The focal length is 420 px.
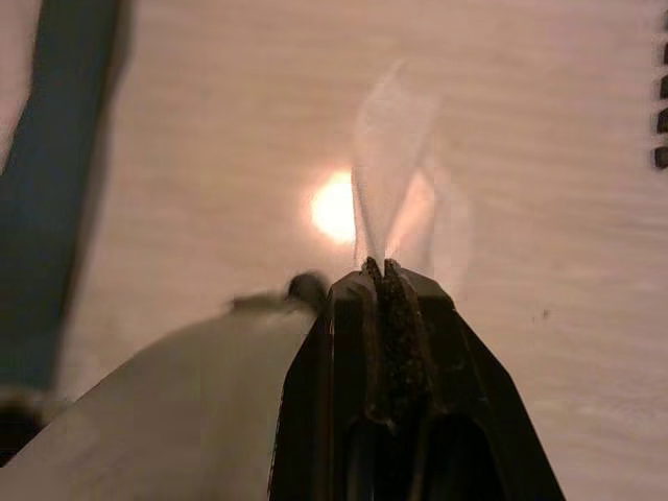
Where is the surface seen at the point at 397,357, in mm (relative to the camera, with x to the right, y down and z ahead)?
(10, 18, 69)

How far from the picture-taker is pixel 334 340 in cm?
7.0

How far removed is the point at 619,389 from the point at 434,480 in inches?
28.61

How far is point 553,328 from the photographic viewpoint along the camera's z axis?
636mm

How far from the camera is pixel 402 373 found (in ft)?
0.21

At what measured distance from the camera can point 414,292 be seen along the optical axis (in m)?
0.08

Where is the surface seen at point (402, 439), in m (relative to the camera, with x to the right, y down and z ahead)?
(0.010, 0.028, 0.062)

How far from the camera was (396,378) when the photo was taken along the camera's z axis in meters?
0.07

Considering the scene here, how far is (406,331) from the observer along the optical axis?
7.2cm

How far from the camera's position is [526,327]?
629 millimetres

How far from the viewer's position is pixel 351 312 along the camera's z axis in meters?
0.08

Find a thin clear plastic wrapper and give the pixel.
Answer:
[396, 188]

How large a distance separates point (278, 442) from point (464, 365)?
0.100 ft
